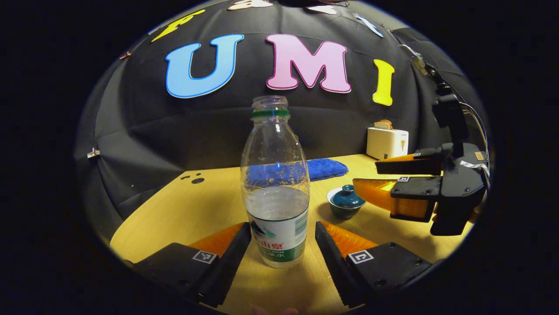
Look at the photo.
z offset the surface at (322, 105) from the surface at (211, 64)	17 centimeters
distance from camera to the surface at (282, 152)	10 centimeters
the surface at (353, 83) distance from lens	47 centimeters
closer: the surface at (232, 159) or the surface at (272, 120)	the surface at (272, 120)
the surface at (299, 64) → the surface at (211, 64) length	31 centimeters
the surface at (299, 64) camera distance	39 centimeters
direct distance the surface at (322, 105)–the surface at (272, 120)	47 centimeters
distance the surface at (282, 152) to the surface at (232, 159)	47 centimeters
